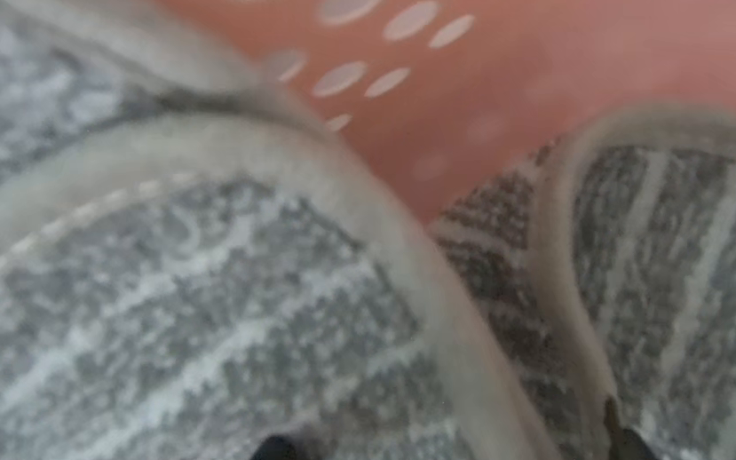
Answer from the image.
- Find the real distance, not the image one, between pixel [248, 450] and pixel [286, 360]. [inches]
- around 0.7 inches
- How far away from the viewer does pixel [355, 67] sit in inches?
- around 3.7 inches
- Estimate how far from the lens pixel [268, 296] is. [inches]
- around 2.9 inches
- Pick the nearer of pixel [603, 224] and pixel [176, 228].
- pixel [176, 228]
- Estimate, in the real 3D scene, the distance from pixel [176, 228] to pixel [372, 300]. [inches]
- around 1.0 inches
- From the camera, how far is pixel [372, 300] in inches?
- around 3.1 inches
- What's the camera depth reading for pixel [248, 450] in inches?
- around 3.6 inches
